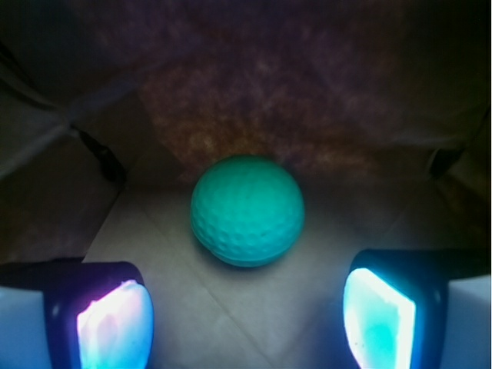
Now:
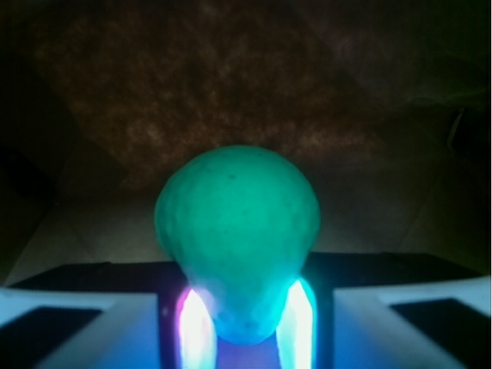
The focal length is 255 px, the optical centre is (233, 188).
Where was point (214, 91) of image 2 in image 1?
[257, 118]
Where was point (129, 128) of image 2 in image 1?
[191, 138]
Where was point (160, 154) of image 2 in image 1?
[210, 158]
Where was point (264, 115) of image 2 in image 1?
[290, 137]
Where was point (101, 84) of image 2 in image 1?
[179, 107]
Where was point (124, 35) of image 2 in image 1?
[203, 77]
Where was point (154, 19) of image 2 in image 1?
[225, 69]
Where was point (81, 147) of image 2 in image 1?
[153, 148]
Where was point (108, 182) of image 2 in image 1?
[169, 176]
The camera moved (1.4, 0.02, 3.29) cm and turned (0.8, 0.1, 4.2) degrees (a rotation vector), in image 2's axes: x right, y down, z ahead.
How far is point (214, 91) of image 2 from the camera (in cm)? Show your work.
In image 1: (257, 118)
Lens distortion: small
Without the rotation = (257, 118) rotated by (-0.8, -0.1, -4.2) degrees = (251, 120)
Disparity in x = 251 - 214 = 37 px
Pixels from centre = 251 - 233 = 18 px
Depth = (focal length * move right - pixels from centre * move ahead) / disparity = (255 * 1.4 - 18 * 3.29) / 37 = (357 - 59.22) / 37 = 297.78 / 37 = 8.0 cm
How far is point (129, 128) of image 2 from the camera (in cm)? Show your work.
In image 1: (191, 138)
Lens distortion: small
Without the rotation = (191, 138) rotated by (-0.8, -0.1, -4.2) degrees = (187, 145)
Disparity in x = 187 - 129 = 58 px
Pixels from centre = 187 - 233 = -46 px
Depth = (focal length * move right - pixels from centre * move ahead) / disparity = (255 * 1.4 - (-46) * 3.29) / 58 = (357 - (-151.34)) / 58 = 508.34 / 58 = 8.8 cm
